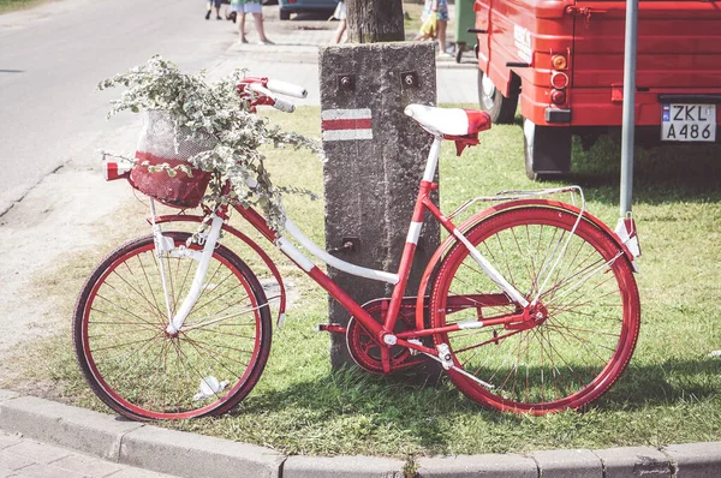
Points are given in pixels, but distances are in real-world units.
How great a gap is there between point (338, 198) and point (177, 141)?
81 cm

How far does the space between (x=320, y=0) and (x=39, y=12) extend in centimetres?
724

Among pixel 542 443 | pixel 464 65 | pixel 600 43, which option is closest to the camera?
pixel 542 443

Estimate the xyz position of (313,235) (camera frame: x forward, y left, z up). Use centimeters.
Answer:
(733, 32, 2)

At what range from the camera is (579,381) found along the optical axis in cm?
473

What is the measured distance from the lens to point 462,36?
56.9ft

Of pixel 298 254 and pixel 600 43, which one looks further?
pixel 600 43

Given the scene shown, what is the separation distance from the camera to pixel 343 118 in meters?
4.54

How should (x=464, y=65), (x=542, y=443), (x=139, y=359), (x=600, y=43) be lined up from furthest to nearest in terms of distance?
(x=464, y=65) → (x=600, y=43) → (x=139, y=359) → (x=542, y=443)

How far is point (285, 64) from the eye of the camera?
1739cm

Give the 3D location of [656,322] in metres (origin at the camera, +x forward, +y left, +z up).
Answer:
(5.57, -1.54, -0.43)

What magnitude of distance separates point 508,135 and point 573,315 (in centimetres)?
583

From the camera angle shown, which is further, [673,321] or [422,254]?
[673,321]

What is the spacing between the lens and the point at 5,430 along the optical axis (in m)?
4.58

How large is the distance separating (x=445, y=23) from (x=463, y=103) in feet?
18.3

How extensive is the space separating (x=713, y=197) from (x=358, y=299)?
15.6 feet

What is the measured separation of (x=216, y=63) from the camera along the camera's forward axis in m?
17.2

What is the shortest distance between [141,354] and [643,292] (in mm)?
2859

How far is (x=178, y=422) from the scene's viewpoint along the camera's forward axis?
14.5ft

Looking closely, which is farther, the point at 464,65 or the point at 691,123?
the point at 464,65

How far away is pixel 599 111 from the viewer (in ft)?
26.3

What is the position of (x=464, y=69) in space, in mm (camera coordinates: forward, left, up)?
(17250, -1672, 2735)

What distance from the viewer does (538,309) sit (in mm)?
4430
